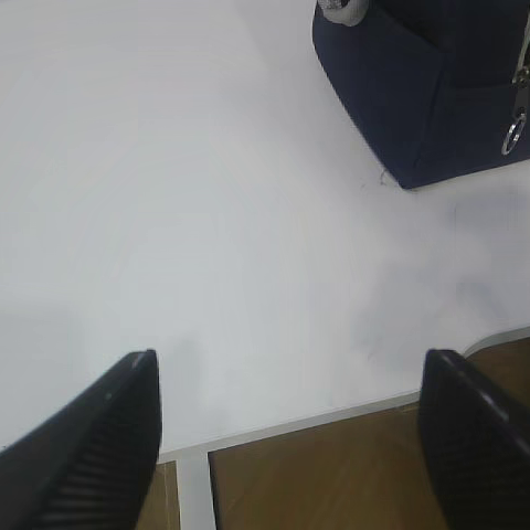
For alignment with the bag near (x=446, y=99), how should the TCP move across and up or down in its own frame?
10.4 centimetres to the right, 3.5 centimetres up

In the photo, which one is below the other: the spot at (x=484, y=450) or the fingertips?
the spot at (x=484, y=450)

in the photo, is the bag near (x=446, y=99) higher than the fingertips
yes

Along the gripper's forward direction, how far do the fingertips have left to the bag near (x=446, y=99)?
26.4 centimetres

